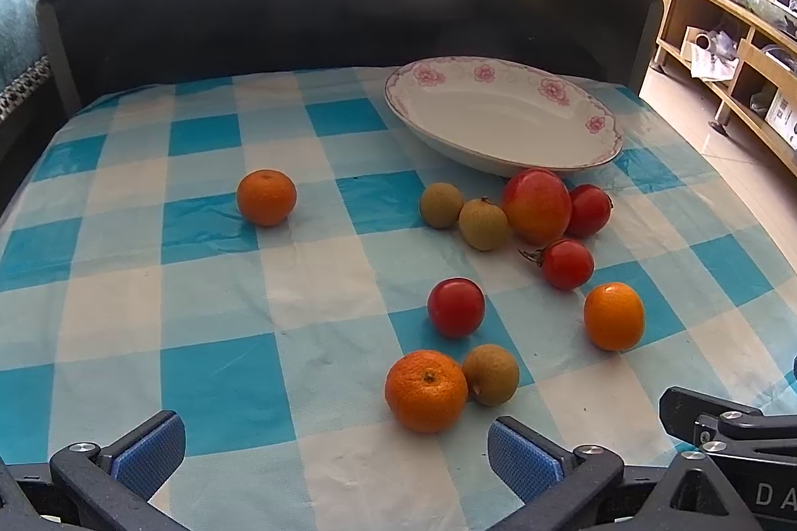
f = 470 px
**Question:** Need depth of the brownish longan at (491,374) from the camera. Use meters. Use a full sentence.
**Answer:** The camera sees the brownish longan at (491,374) at a depth of 0.190 m.

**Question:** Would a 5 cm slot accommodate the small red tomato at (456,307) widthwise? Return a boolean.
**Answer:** true

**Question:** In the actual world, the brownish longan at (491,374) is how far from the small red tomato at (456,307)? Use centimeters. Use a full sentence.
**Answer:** The direct distance between the brownish longan at (491,374) and the small red tomato at (456,307) works out to 3.6 cm.

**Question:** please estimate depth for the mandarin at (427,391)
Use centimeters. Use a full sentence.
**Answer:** The distance from the camera to the mandarin at (427,391) is 17.8 cm.

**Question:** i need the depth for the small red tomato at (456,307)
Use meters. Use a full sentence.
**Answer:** Measured from the camera, the small red tomato at (456,307) is 0.211 m away.

